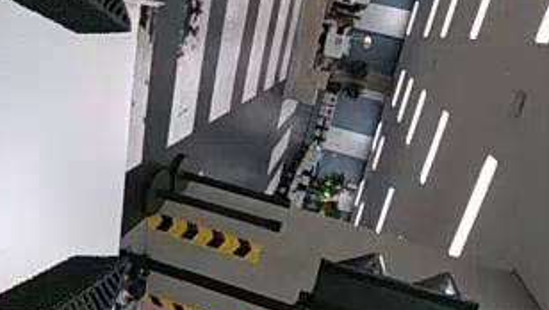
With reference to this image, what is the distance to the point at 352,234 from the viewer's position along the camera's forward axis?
10.040 feet

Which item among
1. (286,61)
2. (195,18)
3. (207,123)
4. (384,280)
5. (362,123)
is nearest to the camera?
(384,280)

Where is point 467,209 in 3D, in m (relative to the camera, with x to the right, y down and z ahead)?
(2.090, 0.587, 4.179)

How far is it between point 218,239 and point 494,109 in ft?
11.373

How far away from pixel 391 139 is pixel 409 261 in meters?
8.790

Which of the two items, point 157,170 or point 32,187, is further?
point 157,170

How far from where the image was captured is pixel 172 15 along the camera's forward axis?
7.298 feet

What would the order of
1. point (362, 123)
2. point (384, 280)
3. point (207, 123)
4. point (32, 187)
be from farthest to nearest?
point (362, 123) → point (207, 123) → point (384, 280) → point (32, 187)

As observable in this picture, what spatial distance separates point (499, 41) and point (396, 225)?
160.07 inches

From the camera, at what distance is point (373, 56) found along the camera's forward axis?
49.088ft

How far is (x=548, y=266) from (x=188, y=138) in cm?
271.4

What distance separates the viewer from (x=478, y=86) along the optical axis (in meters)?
4.976

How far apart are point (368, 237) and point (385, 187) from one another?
710.3cm

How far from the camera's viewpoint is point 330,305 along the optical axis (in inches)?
69.00

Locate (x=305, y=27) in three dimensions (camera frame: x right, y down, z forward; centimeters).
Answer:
(54.1, -222.3, 666.3)

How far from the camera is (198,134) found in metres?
3.209

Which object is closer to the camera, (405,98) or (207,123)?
(207,123)

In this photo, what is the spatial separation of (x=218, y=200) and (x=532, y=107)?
289.2 centimetres

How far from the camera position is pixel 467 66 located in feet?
18.637

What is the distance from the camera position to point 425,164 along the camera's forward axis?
21.527ft

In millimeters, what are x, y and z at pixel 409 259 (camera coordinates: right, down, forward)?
(994, 771, 2871)

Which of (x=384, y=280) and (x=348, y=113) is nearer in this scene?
(x=384, y=280)

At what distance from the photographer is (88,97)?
53.7 centimetres
